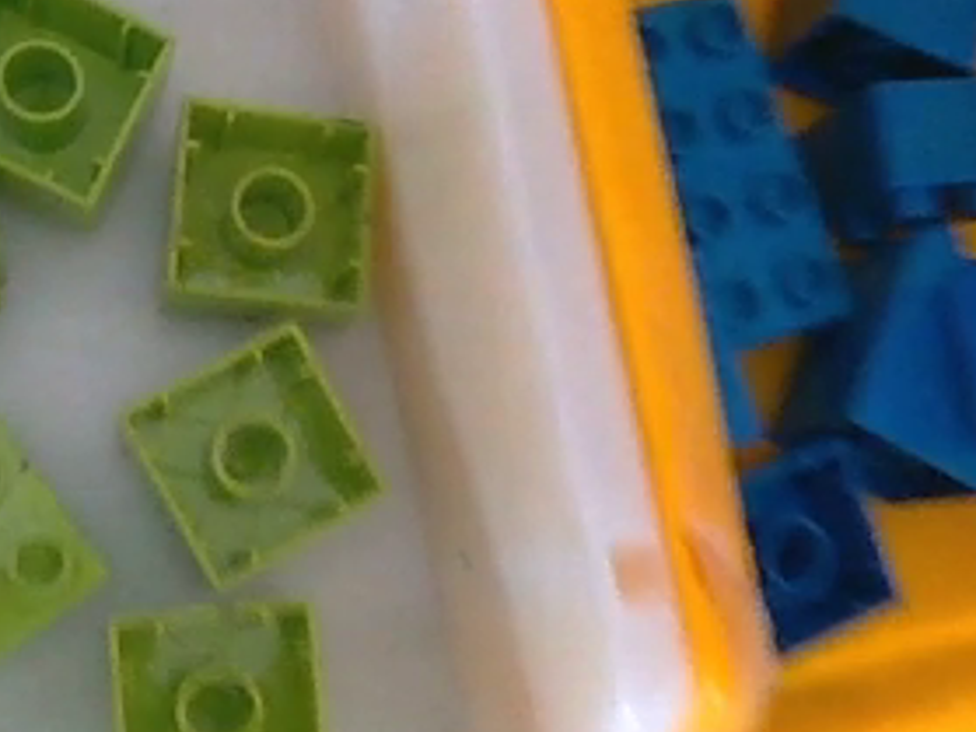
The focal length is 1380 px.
The real-world width of the small green brick located at (250, 450) is close to 0.031 meters.
Going straight from the blue brick located at (820, 558) to the small green brick located at (250, 450) covers 0.100 meters.
The distance from the camera to the small green brick located at (250, 450) is 0.219 meters.
